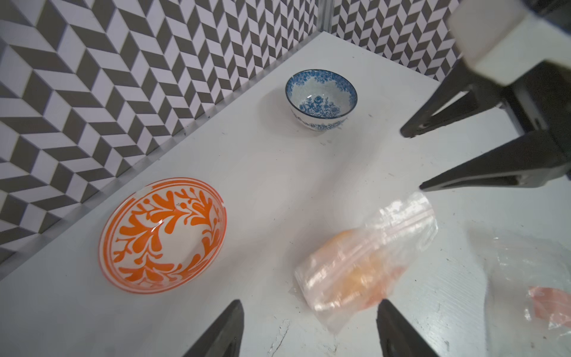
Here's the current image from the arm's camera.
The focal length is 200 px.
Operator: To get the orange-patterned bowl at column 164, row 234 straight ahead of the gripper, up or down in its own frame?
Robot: Down
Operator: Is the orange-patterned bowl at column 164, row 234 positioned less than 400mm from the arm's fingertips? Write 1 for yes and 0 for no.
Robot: 1
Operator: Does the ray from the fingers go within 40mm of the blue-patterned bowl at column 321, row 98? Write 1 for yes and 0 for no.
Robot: 0
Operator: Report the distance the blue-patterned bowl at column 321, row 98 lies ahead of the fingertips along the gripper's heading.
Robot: Approx. 351mm
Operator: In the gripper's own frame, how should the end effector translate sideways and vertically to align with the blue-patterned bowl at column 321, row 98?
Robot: 46mm to the right; 57mm up
